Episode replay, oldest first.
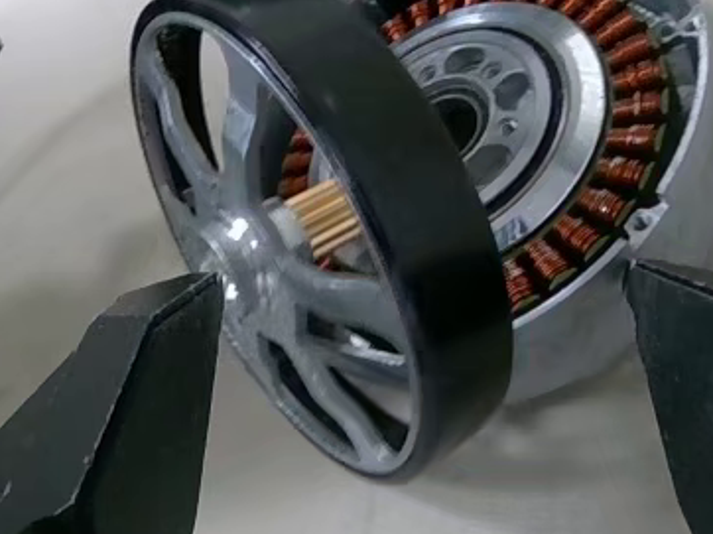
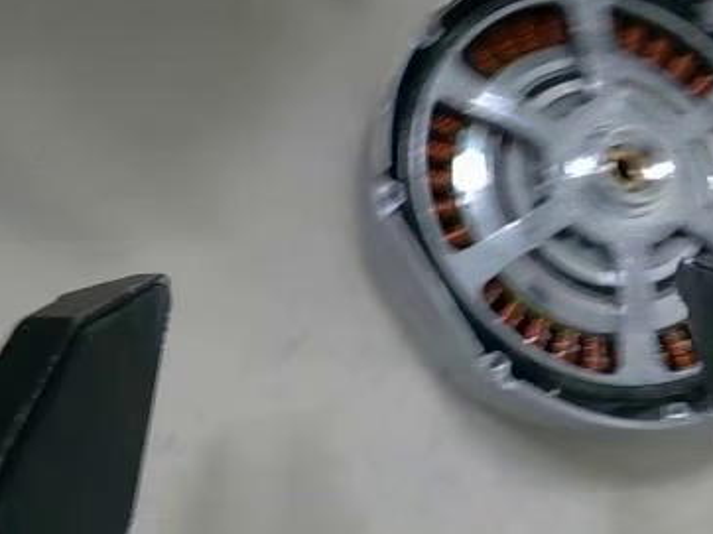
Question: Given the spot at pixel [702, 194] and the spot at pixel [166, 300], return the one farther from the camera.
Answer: spot at pixel [702, 194]

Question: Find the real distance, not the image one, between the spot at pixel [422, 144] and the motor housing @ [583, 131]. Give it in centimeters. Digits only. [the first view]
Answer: 5.0

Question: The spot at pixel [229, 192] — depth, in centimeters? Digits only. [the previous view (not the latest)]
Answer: 12.5

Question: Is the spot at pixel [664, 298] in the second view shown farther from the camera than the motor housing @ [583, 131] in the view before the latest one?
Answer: yep

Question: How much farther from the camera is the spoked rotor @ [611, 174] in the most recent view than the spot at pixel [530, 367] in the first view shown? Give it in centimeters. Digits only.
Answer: 3.3

